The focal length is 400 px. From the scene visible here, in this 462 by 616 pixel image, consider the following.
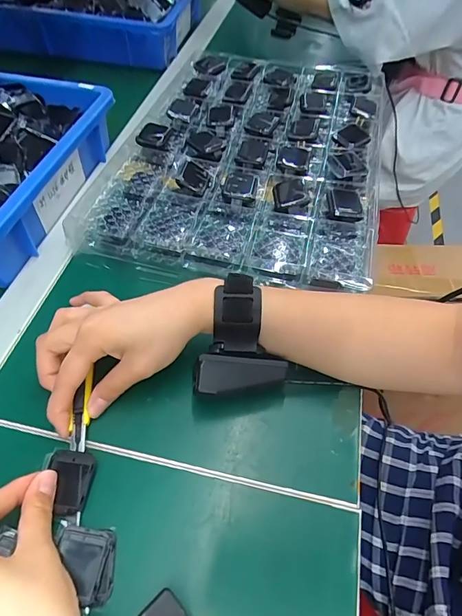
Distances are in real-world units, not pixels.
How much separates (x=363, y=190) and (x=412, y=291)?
16.94 inches

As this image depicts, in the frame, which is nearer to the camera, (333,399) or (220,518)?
(220,518)

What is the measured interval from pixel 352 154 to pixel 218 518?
41.5 cm

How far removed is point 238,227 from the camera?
0.418 metres

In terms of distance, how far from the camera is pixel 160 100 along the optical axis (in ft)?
1.846

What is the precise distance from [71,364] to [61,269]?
0.160 metres

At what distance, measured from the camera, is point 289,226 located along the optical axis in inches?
16.22

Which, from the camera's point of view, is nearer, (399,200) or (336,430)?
(336,430)

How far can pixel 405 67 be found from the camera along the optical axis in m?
0.734

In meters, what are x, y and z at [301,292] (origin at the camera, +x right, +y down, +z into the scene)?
(0.056, -0.012, 0.312)

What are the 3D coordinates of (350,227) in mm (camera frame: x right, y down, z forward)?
(123, -83, 404)

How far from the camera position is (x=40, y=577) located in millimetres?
209

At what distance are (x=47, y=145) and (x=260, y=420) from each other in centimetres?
39.1

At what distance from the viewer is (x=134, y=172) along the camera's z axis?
0.470 metres

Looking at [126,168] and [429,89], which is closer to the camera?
[126,168]

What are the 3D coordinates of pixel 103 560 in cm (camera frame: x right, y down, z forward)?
(-8.1, 16.1, 25.3)

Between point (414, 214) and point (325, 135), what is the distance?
58.0 centimetres

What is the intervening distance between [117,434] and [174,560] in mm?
95

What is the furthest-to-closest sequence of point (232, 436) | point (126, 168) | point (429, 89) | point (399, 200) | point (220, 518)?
point (399, 200) > point (429, 89) > point (126, 168) > point (232, 436) > point (220, 518)

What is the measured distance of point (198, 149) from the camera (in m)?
0.484

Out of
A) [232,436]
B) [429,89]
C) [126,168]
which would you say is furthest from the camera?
[429,89]

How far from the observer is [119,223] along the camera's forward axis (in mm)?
409

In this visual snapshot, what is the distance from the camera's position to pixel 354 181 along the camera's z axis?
44.4 centimetres
